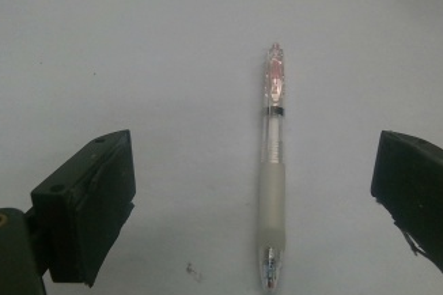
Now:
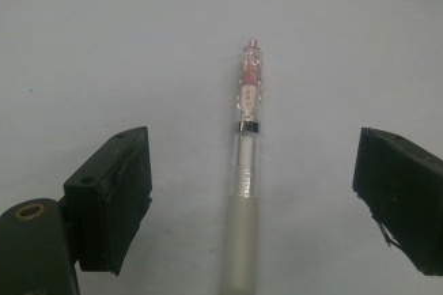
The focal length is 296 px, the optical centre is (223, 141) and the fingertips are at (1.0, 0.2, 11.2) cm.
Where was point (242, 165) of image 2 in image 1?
[272, 140]
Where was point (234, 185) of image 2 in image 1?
[264, 156]
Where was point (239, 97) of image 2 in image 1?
[267, 87]
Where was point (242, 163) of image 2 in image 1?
[271, 139]
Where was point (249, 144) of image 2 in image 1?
[276, 124]
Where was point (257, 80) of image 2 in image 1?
[282, 75]
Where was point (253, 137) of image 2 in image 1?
[279, 120]
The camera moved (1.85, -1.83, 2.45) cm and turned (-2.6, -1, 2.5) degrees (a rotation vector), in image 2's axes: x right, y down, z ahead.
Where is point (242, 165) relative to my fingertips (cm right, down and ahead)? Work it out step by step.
Match in image 1: (272, 140)
Lens distortion: small
With the camera's turn undone = (272, 140) rotated by (2.6, 1, -2.5) degrees = (277, 124)
Shift in y = 124 − 165 = -41 px
Pixels from centre = 124 − 141 = -17 px
Depth = (focal length × move down − pixels from centre × move ahead) ÷ shift = (296 × (-1.83) − (-17) × 2.45) ÷ (-41) = (-541.68 − (-41.65)) ÷ (-41) = -500.03 ÷ (-41) = 12.2 cm
Right of the camera = (x − centre x) × depth ÷ focal length = (242 − 223) × 12.2 ÷ 296 = 0.8 cm
Down from the camera = (y − centre y) × depth ÷ focal length = (165 − 141) × 12.2 ÷ 296 = 1.0 cm
From the fingertips = (right, down, depth) − fingertips = (0.8, 1.0, 12.2) − (1.0, 0.2, 11.2) = (-0.2, 0.8, 1.0) cm
Between the fingers? maybe
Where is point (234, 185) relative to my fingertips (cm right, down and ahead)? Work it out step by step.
Match in image 1: (264, 156)
Lens distortion: small
With the camera's turn undone = (264, 156) rotated by (2.6, 1, -2.5) degrees = (270, 141)
Shift in y = 141 − 185 = -44 px
Pixels from centre = 141 − 141 = 0 px
Depth = (focal length × move down − pixels from centre × move ahead) ÷ shift = (296 × (-1.83) − 0 × 2.45) ÷ (-44) = (-541.68 − 0) ÷ (-44) = -541.68 ÷ (-44) = 12.3 cm
Right of the camera = (x − centre x) × depth ÷ focal length = (234 − 223) × 12.3 ÷ 296 = 0.5 cm
Down from the camera = (y − centre y) × depth ÷ focal length = (185 − 141) × 12.3 ÷ 296 = 1.8 cm
From the fingertips = (right, down, depth) − fingertips = (0.5, 1.8, 12.3) − (1.0, 0.2, 11.2) = (-0.5, 1.6, 1.1) cm
Between the fingers? no
